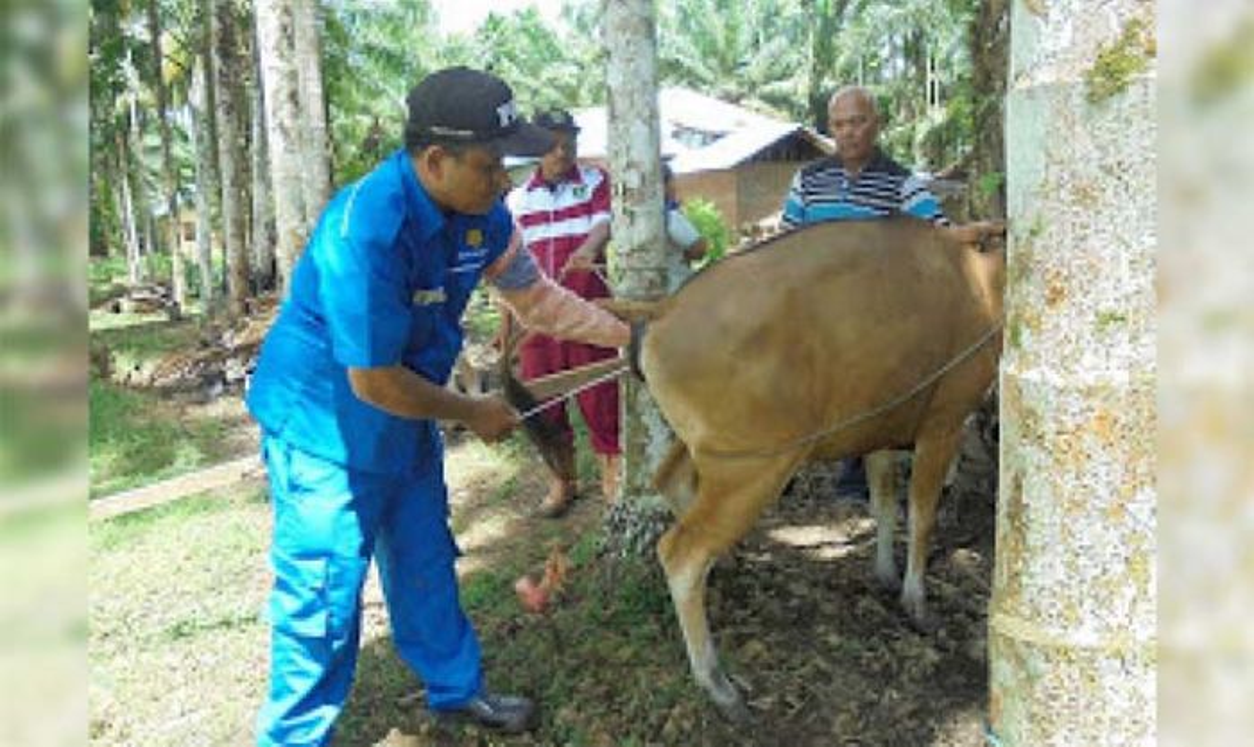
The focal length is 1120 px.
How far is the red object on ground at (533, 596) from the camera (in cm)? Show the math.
Opposite edges: (530, 576), (531, 612)
Real span ≈ 13.8 cm
Apparent span = sqrt((531 - 530)^2 + (612 - 576)^2) = 36 px
Depth = focal length * real span / apparent span = 1120 * 13.8 / 36 = 429.3 cm
